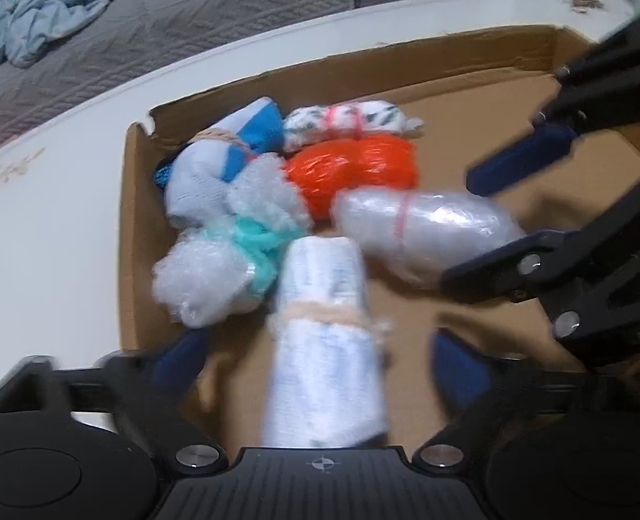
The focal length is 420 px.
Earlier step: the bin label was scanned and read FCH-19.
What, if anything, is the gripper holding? The gripper isn't holding anything.
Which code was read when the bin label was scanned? FCH-19
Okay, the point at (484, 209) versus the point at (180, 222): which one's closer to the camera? The point at (484, 209).
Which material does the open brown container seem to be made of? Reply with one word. Cardboard
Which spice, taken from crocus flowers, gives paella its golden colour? Saffron
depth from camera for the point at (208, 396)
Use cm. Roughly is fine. Approximately 16 centimetres.
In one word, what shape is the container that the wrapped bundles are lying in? Rectangular
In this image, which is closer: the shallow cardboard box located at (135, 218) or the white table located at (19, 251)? The shallow cardboard box.
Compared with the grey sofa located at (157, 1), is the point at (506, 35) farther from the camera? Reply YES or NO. NO.
